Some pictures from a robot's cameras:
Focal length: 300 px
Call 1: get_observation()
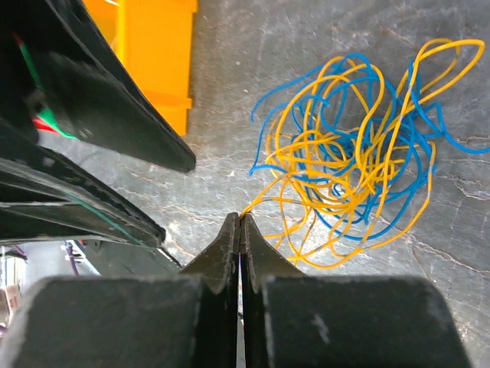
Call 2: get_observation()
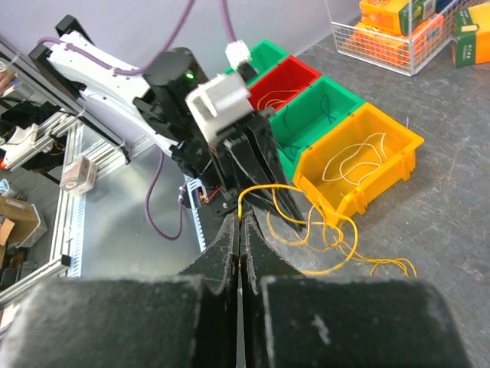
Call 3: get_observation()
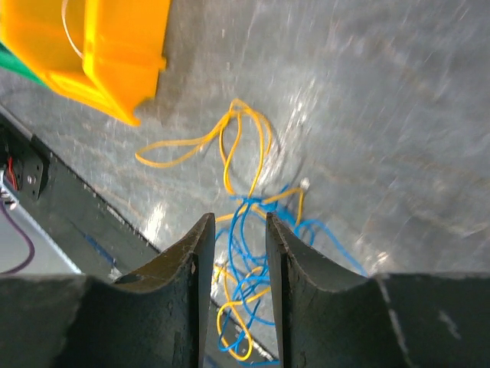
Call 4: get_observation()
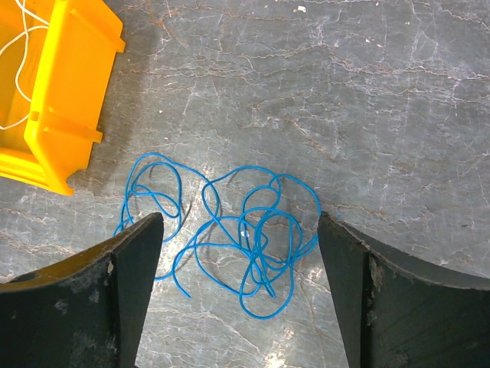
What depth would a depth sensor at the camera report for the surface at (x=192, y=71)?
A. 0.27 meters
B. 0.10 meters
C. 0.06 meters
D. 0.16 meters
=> A
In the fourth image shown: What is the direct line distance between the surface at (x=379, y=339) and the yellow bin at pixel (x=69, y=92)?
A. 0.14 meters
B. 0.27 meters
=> B
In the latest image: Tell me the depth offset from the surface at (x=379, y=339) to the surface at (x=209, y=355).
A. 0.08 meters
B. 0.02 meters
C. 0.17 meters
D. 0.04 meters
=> C
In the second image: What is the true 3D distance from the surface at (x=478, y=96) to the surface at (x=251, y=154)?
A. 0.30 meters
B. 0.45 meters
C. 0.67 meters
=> B
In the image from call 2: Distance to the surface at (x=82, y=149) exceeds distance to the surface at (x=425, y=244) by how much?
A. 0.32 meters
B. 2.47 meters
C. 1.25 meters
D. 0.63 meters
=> D
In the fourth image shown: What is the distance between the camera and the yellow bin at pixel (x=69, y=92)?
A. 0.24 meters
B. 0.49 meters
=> A
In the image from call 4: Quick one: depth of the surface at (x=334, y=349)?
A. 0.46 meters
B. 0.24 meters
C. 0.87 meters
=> B
